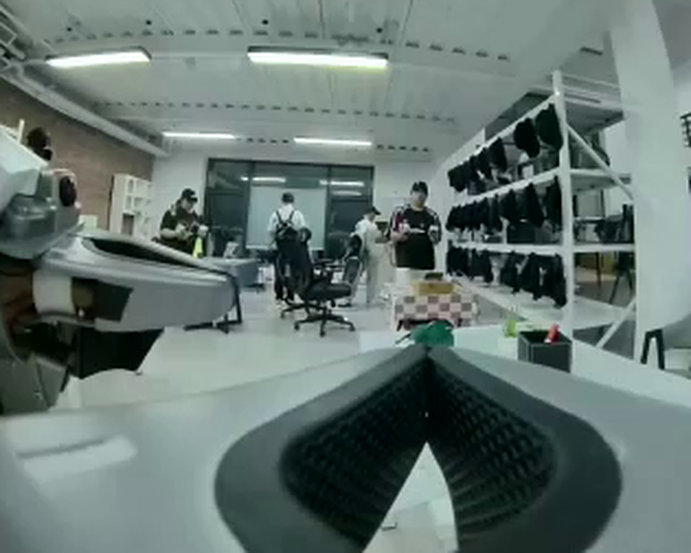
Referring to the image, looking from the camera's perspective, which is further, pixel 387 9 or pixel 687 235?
pixel 387 9

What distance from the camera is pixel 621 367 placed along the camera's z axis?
0.643 meters

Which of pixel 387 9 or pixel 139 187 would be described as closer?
pixel 387 9

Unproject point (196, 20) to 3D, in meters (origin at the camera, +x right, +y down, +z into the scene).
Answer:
(-1.432, -2.076, 2.322)

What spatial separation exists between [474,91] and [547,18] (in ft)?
4.741

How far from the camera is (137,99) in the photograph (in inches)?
166.16

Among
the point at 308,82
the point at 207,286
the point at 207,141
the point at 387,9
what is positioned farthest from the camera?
the point at 207,141

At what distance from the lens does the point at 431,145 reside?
14.671 ft

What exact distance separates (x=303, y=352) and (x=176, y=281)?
3075 millimetres

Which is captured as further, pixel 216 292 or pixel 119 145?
pixel 119 145

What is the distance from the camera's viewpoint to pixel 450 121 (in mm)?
4168

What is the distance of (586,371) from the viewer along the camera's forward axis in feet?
2.196

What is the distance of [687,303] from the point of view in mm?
1170

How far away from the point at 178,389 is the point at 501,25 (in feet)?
11.842

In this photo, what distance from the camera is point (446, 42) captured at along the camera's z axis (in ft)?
7.583

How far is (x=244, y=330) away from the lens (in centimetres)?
378.0

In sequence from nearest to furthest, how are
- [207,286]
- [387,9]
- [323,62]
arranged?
[207,286] → [387,9] → [323,62]

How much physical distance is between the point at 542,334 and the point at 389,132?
169.24 inches

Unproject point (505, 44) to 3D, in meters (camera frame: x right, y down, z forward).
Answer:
(1.345, -1.997, 2.189)

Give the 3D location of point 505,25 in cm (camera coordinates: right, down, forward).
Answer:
(121.1, -197.0, 191.7)

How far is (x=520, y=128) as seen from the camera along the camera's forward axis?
160.1cm

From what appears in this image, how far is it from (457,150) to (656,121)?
360.4cm

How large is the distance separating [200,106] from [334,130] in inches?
79.74
